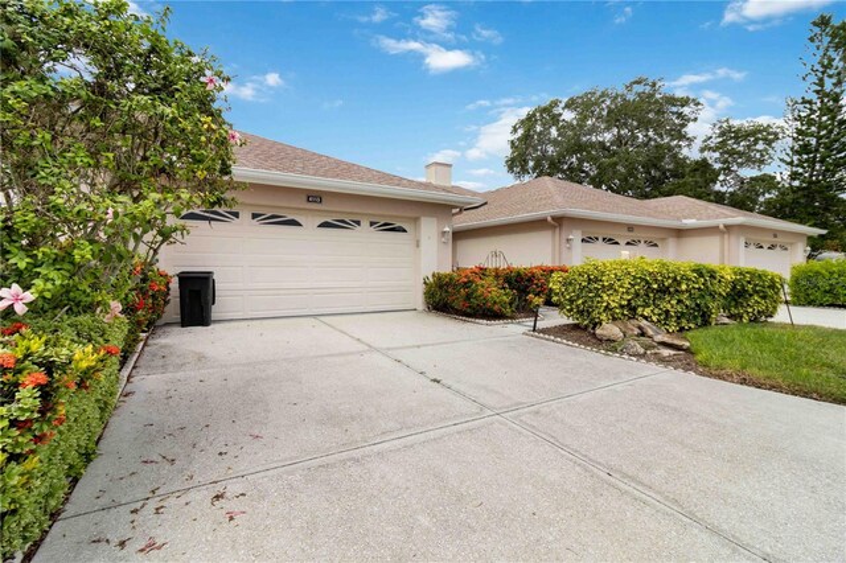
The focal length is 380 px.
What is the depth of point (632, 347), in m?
5.457
